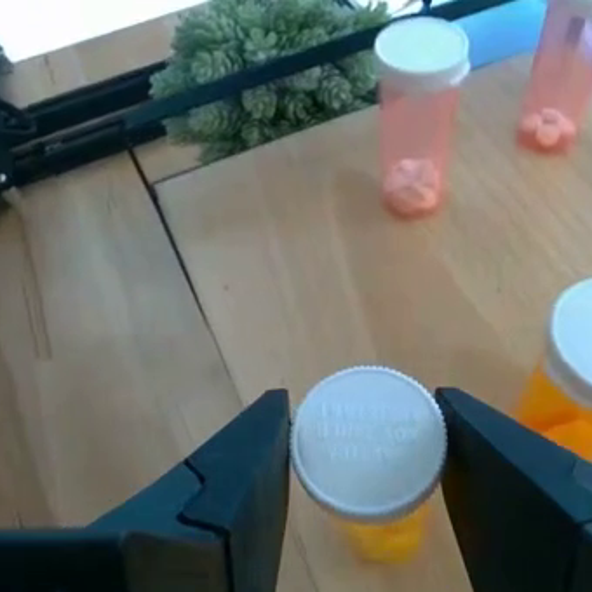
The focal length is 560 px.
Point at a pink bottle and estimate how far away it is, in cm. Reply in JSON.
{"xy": [423, 42], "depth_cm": 15.8}
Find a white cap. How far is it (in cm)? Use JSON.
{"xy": [370, 425], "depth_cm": 9.3}
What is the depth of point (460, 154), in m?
0.219
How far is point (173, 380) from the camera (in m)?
0.342
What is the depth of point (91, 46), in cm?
54.6
